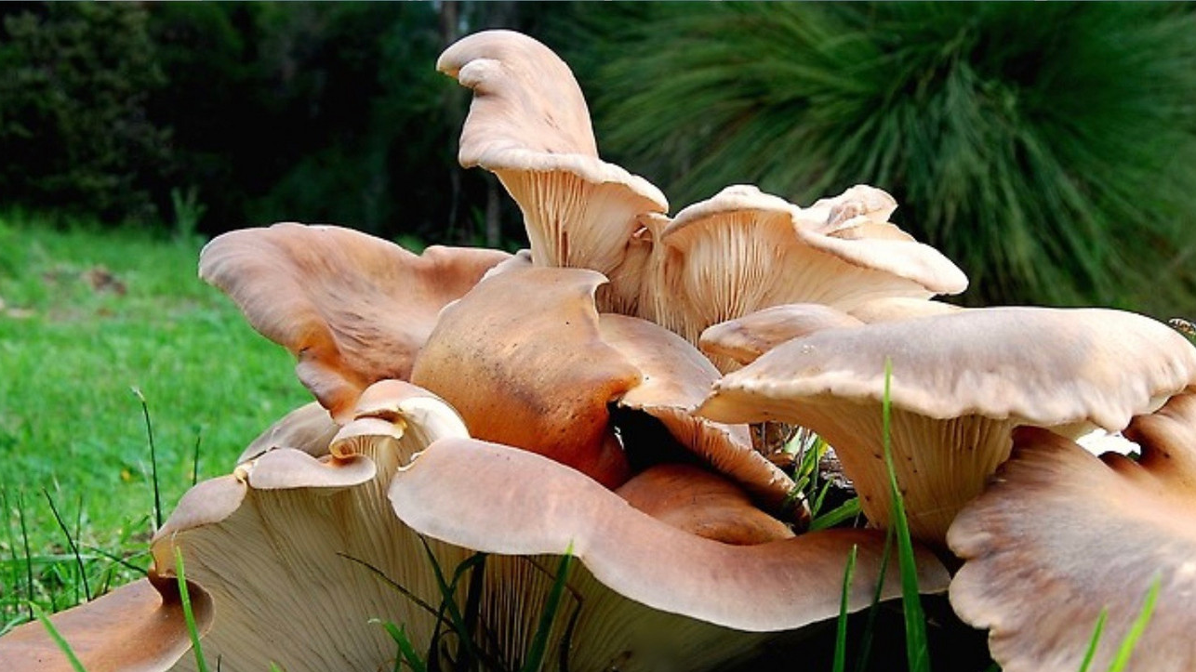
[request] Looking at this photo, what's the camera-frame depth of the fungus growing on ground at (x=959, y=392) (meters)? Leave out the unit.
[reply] 0.321
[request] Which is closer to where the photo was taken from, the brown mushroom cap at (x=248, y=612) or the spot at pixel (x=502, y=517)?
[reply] spot at pixel (x=502, y=517)
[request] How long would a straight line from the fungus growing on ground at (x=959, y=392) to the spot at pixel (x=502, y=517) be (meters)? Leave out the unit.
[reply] 0.103
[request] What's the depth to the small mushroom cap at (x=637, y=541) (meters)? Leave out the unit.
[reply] 0.339
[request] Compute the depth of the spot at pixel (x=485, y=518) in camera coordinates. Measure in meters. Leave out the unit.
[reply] 0.327
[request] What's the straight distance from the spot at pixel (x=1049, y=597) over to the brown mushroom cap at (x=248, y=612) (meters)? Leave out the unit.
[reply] 0.202
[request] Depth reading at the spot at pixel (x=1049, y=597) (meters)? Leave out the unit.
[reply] 0.324
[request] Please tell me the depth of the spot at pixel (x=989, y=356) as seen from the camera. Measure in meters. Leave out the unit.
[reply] 0.327
